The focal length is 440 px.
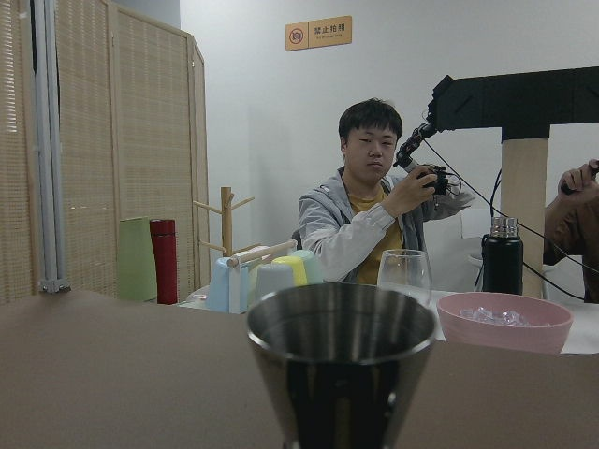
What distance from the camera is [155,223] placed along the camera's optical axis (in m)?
0.84

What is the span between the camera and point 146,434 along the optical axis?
1.097 ft

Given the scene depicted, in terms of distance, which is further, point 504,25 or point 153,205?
point 504,25

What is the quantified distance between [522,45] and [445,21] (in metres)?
0.40

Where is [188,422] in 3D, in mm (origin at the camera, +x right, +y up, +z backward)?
(-90, -158, -351)

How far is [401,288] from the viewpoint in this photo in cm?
60.1

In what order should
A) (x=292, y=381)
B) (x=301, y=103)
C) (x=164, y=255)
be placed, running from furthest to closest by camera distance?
(x=301, y=103) > (x=164, y=255) > (x=292, y=381)

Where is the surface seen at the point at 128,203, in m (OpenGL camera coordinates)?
(-0.642, 0.088, -1.631)

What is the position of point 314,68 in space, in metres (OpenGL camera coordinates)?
(0.080, 0.920, -2.529)

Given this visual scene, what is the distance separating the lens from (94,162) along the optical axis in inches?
57.28

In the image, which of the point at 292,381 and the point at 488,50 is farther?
the point at 488,50

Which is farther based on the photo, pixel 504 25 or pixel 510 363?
pixel 504 25

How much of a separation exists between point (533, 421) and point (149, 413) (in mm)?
314

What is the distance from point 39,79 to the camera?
71.8cm

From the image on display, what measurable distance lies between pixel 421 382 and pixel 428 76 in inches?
86.80

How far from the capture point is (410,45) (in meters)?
2.34

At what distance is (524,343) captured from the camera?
1.976 feet

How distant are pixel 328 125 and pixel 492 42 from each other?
3.097 feet

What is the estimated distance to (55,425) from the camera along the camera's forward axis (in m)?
0.35

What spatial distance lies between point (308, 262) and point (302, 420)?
59.5 cm

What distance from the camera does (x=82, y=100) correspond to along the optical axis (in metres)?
1.39

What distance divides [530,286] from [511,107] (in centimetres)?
42.3

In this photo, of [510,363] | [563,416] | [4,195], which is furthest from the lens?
[4,195]
